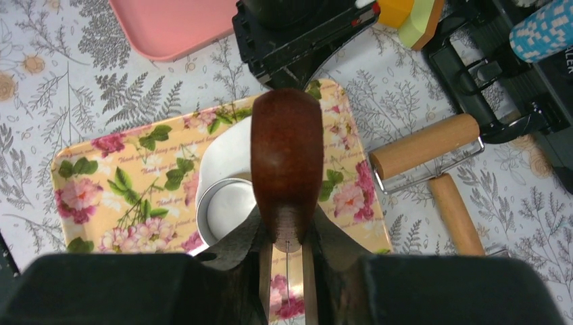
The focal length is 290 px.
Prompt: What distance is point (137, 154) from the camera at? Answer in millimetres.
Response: 292 millimetres

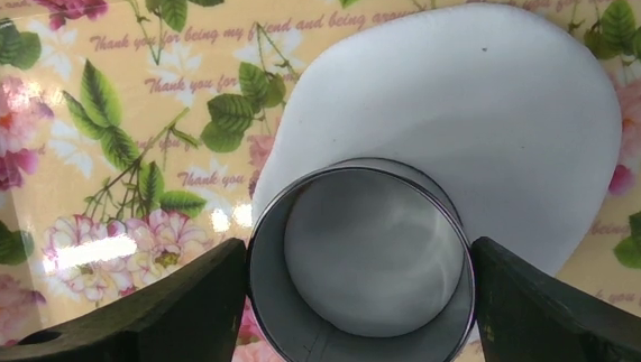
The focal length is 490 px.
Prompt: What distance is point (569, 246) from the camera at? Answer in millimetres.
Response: 150 millimetres

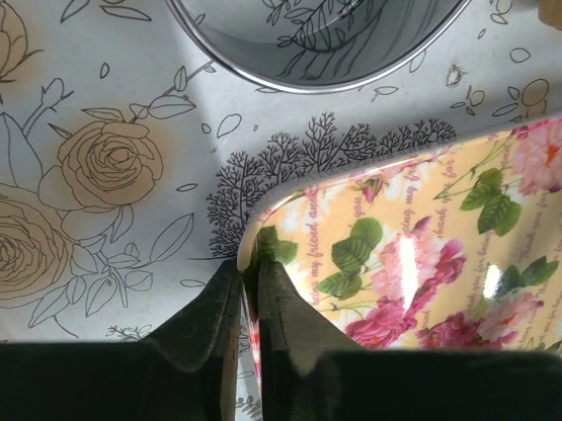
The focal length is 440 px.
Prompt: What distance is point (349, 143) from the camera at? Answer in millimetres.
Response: 139 millimetres

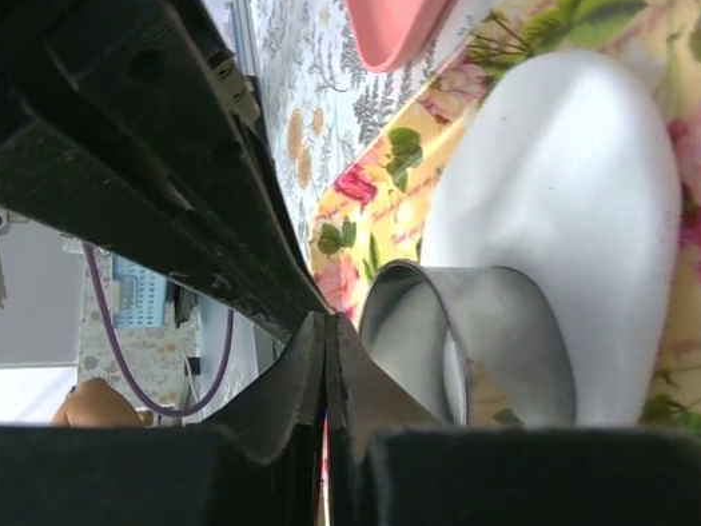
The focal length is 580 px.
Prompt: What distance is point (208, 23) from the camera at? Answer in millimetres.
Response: 154 millimetres

